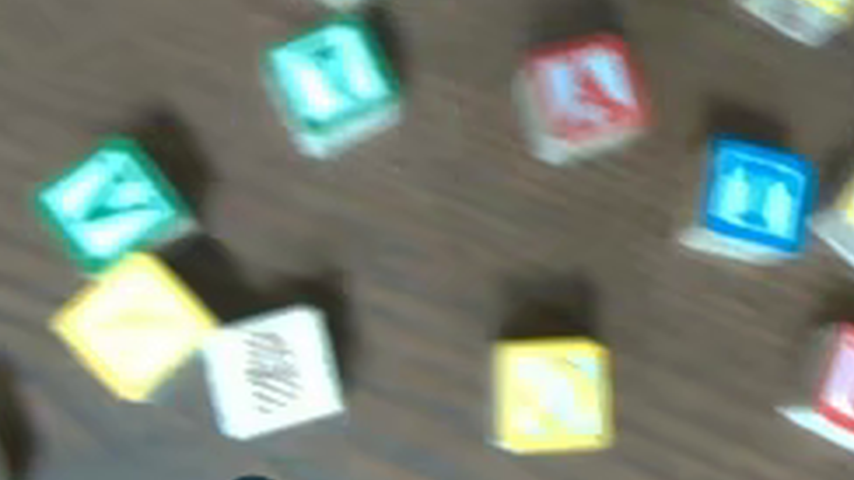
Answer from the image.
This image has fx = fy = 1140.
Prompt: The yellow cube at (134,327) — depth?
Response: 0.310 metres

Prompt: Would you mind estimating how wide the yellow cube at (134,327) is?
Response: 0.032 metres

